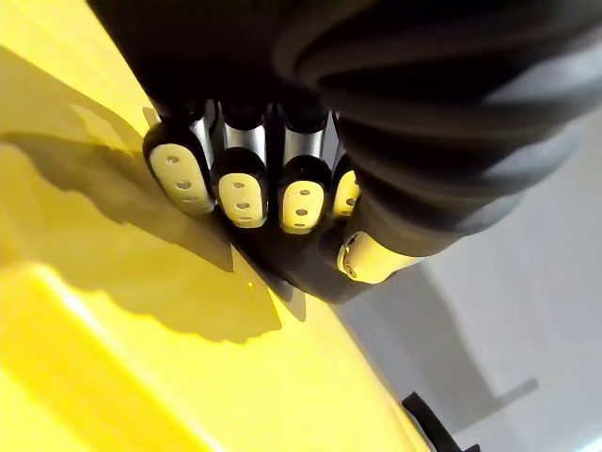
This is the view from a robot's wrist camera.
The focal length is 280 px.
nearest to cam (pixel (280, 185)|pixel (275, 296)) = pixel (280, 185)
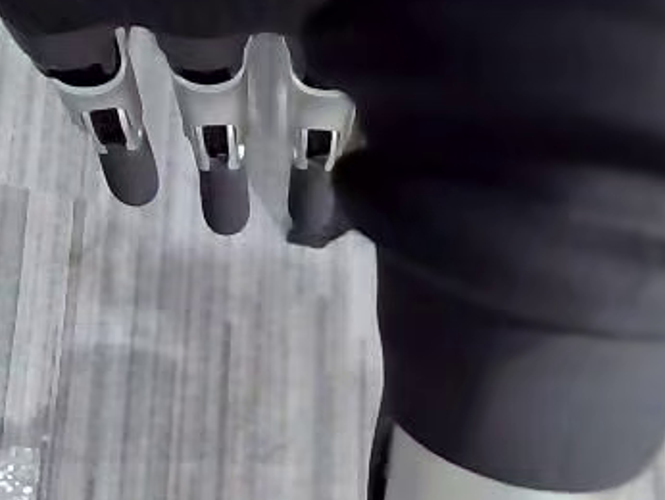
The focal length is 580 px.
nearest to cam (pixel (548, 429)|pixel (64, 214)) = pixel (548, 429)
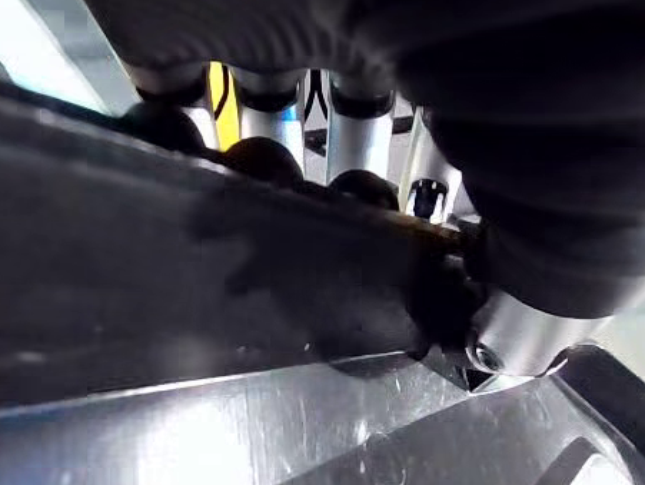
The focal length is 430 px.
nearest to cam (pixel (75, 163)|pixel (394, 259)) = pixel (75, 163)
